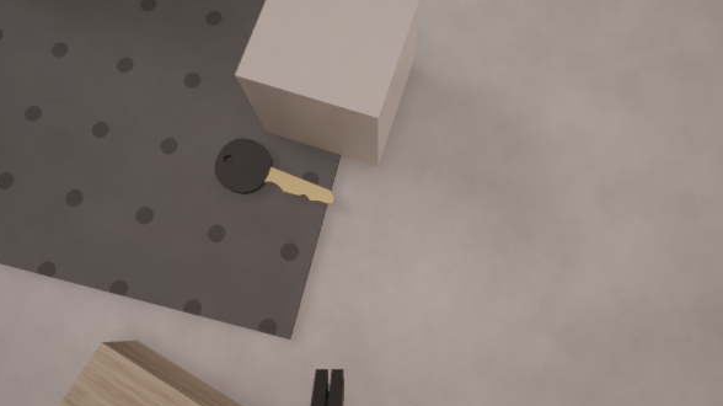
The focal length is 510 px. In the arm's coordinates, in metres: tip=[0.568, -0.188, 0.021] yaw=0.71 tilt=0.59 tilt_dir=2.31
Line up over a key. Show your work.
Key: at (260, 172)
Going straight down, the gripper lands at: (343, 365)
Error right in the picture ≈ -0.037 m
Error up in the picture ≈ 0.082 m
Picture right, in the arm's axes = (cos(yaw), sin(yaw)) = (cos(0.71), sin(0.71)) = (0.758, 0.652)
Picture up, in the arm's axes = (-sin(yaw), cos(yaw)) = (-0.652, 0.758)
Move = error right * picture right + error up * picture up = -0.037 * (0.758, 0.652) + 0.082 * (-0.652, 0.758) = (-0.082, 0.038) m
Goal = tip + move = (0.568, -0.188) + (-0.082, 0.038) = (0.486, -0.150) m
Distance to move = sqrt((-0.082)^2 + 0.038^2) = 0.090 m
Lined up already (within 0.02 m)? 0.090 >= 0.02, so no
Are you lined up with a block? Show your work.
Block: at (331, 69)
Going straight down, the gripper lands at: (343, 365)
Error right in the picture ≈ -0.002 m
Error up in the picture ≈ 0.105 m
Picture right, in the arm's axes = (cos(yaw), sin(yaw)) = (cos(0.71), sin(0.71)) = (0.758, 0.652)
Picture up, in the arm's axes = (-sin(yaw), cos(yaw)) = (-0.652, 0.758)
Move = error right * picture right + error up * picture up = -0.002 * (0.758, 0.652) + 0.105 * (-0.652, 0.758) = (-0.070, 0.078) m
Goal = tip + move = (0.568, -0.188) + (-0.070, 0.078) = (0.498, -0.110) m
Distance to move = sqrt((-0.070)^2 + 0.078^2) = 0.105 m
Lined up (within 0.02 m)? 0.105 >= 0.02, so no
